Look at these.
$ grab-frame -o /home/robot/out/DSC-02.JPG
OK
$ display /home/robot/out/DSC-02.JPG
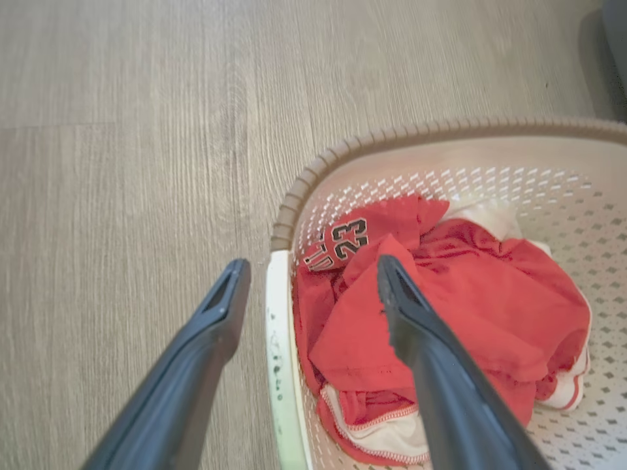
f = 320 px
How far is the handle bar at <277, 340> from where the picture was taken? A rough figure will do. 0.15 meters.
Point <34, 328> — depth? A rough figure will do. The camera is 0.28 meters from point <34, 328>.
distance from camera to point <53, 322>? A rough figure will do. It's roughly 0.28 meters from the lens.
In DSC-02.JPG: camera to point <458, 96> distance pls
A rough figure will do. Depth: 0.40 meters.
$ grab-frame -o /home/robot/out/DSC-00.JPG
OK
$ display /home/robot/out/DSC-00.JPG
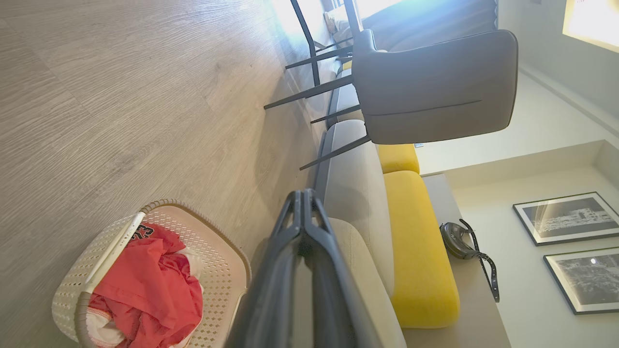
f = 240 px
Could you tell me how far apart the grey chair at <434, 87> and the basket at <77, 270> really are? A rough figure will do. That's roughly 1.06 meters.
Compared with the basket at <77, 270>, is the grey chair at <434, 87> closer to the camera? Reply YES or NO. NO
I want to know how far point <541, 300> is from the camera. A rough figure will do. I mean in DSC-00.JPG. I'd say 1.60 meters.
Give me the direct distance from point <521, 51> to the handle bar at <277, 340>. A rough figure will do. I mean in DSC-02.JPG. That's roughly 0.52 meters.
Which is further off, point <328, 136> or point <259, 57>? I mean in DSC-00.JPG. Point <328, 136> lies farther out.
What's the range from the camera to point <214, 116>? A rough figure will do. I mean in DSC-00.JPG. That's 0.77 meters.
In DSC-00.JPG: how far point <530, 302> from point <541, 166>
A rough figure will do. roughly 1.38 meters
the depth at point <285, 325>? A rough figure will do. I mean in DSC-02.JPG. 0.15 meters or so.
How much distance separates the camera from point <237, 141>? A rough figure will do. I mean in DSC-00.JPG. Point <237, 141> sits about 0.85 meters away.
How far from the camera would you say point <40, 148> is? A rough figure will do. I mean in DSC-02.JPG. Close to 0.31 meters.
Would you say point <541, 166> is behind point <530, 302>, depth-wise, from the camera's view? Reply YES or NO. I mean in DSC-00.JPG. YES
